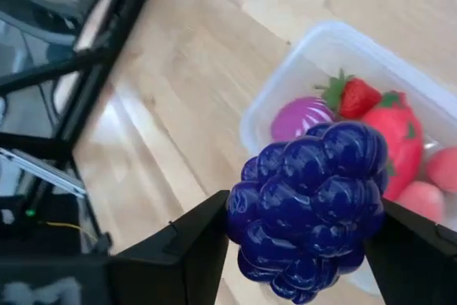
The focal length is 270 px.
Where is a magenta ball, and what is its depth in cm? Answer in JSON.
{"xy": [300, 117], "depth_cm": 21.2}
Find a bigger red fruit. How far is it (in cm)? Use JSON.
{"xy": [400, 144], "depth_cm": 17.4}
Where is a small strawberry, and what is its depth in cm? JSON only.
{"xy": [354, 95], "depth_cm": 20.3}
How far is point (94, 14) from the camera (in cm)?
54.8
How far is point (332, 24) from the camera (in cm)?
19.9
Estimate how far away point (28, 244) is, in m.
0.637
